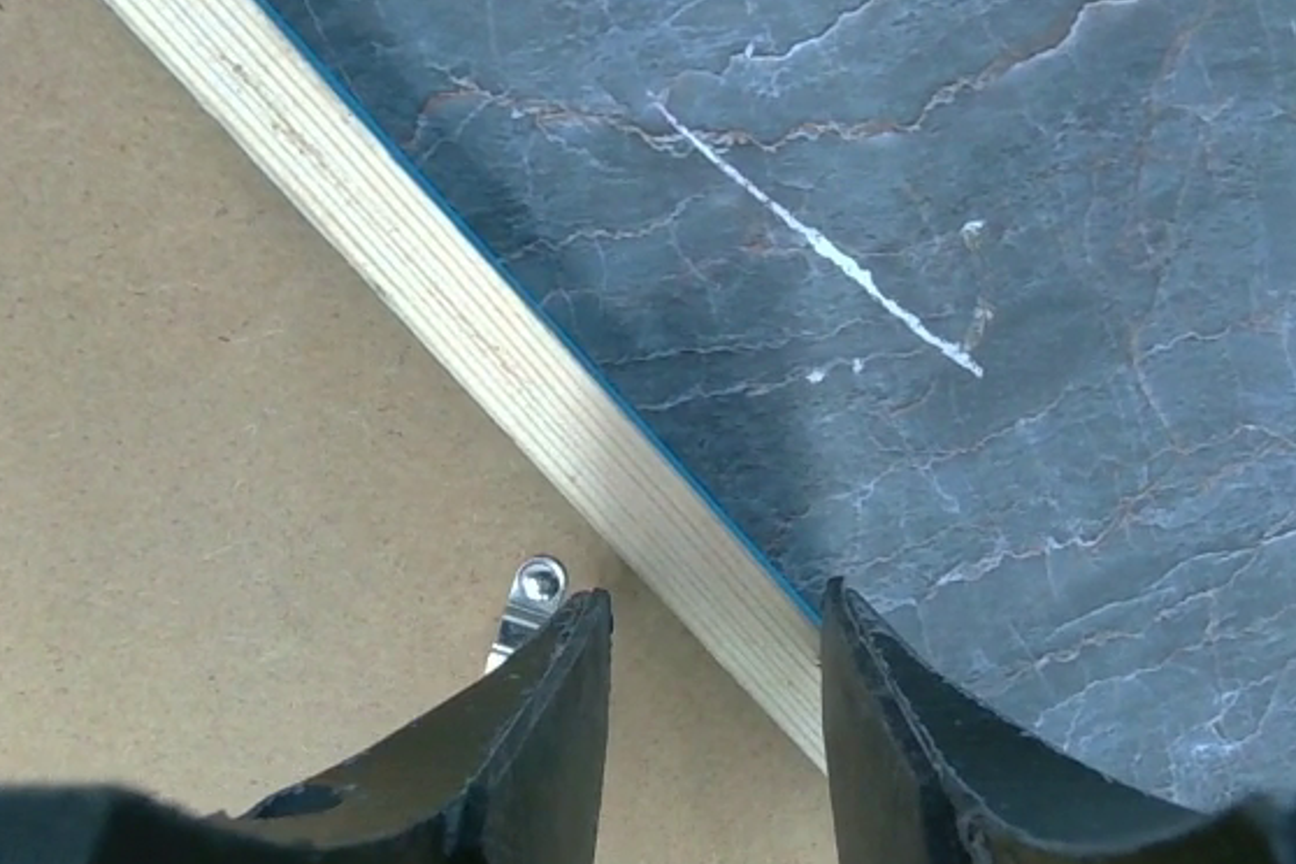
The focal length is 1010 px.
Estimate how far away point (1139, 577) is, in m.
0.18
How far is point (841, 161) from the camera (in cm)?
15.9
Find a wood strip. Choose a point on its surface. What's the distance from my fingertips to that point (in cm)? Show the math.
Where the fingertips would meet: at (713, 611), depth ≈ 15.0 cm
Wood strip: at (184, 5), depth ≈ 13.2 cm
Forward = object depth - fingertip depth = 13.2 - 15.0 = -1.8 cm
Right of the fingertips ≈ -7.0 cm
Down from the fingertips ≈ -8.2 cm
Distance = √(forward² + right² + down²) = √((-1.8)² + (-7.0)² + (-8.2)²) = 10.9 cm
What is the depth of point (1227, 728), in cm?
18.4
